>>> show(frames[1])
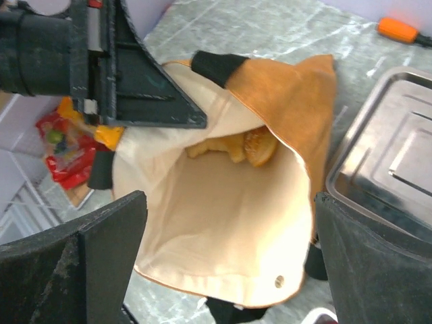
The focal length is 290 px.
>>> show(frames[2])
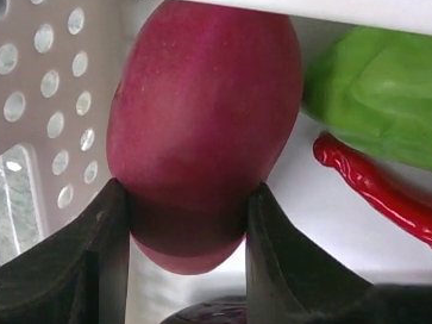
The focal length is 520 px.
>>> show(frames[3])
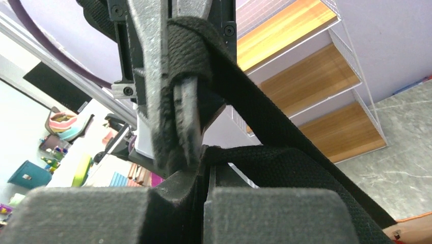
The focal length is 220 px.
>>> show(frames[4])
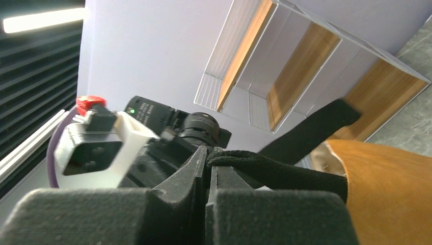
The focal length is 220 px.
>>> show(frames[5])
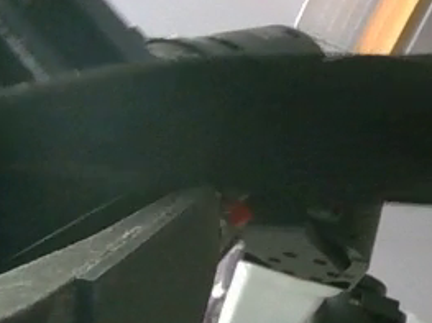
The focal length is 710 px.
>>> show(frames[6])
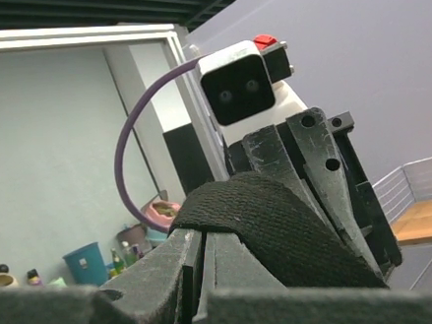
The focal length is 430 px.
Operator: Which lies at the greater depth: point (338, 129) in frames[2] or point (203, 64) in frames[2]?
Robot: Point (338, 129) in frames[2], I'd say.
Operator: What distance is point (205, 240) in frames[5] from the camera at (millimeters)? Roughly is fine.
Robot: 138 millimeters from the camera.
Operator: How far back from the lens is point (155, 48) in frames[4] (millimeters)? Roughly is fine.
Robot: About 729 millimeters.
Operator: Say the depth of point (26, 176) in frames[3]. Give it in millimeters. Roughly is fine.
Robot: Depth: 2299 millimeters.
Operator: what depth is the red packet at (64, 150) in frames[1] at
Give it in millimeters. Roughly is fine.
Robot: 661 millimeters or so.
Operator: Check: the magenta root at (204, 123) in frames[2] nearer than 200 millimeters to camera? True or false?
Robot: True.
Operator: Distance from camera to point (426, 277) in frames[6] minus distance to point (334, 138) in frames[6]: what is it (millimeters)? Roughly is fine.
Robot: Around 492 millimeters, I think.
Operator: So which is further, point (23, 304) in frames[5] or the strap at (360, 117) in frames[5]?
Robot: The strap at (360, 117) in frames[5] is more distant.
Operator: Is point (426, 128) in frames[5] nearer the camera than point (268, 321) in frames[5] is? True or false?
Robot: True.
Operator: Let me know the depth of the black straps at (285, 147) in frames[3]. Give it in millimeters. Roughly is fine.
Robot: 112 millimeters or so.
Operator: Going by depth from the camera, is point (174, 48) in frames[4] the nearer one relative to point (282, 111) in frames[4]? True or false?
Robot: False.
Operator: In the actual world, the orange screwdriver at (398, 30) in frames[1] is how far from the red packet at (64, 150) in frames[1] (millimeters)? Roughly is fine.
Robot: Straight line: 691 millimeters.
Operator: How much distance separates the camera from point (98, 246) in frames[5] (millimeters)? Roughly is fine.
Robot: 113 millimeters or so.
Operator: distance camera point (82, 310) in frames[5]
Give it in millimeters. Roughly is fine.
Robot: 93 millimeters from the camera.
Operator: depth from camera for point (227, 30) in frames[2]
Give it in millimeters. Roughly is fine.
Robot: About 114 millimeters from the camera.
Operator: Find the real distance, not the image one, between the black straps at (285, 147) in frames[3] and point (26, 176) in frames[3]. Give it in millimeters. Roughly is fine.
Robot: It's about 3063 millimeters.
